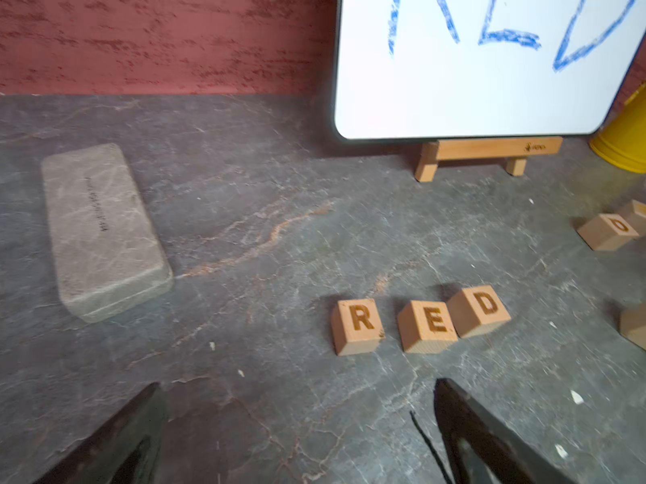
<question>Which way and how far, horizontally and vertically, to line the fingers up with the whiteboard at column 460, row 92, in cm?</question>
<answer>Right: 18.2 cm, then up: 8.9 cm.</answer>
<question>Left/right offset of the letter blocks at column 425, row 340 with respect to the end effector, in cm?</question>
<answer>Right: 9.1 cm.</answer>
<question>How much reach is still needed along the approach axis to get level with the letter blocks at column 425, row 340, in cm?</question>
<answer>8.4 cm.</answer>
